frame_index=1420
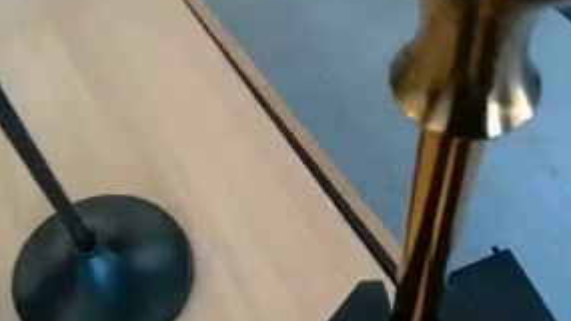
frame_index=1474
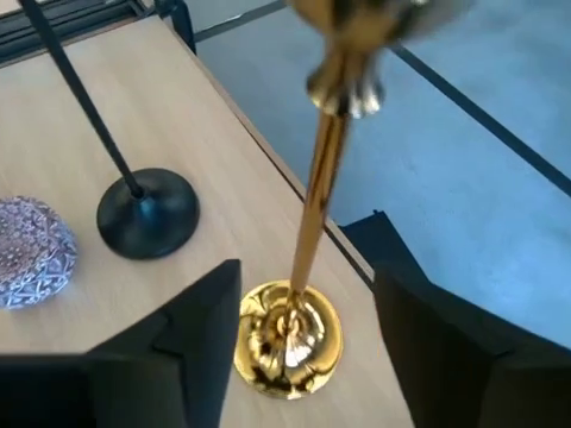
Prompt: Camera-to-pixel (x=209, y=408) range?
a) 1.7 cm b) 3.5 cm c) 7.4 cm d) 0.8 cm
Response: c) 7.4 cm

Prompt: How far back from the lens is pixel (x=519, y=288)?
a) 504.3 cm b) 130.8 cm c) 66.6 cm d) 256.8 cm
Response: b) 130.8 cm

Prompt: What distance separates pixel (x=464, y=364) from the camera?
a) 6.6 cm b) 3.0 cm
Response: a) 6.6 cm

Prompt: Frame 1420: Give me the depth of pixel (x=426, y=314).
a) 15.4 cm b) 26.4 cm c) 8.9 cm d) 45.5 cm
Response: c) 8.9 cm

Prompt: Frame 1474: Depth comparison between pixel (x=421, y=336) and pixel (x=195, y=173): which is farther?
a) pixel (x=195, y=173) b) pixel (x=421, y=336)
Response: a) pixel (x=195, y=173)

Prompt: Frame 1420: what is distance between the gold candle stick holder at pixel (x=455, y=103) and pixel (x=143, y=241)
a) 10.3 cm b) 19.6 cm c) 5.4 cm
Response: b) 19.6 cm

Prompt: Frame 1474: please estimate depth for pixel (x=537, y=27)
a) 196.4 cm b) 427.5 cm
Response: a) 196.4 cm

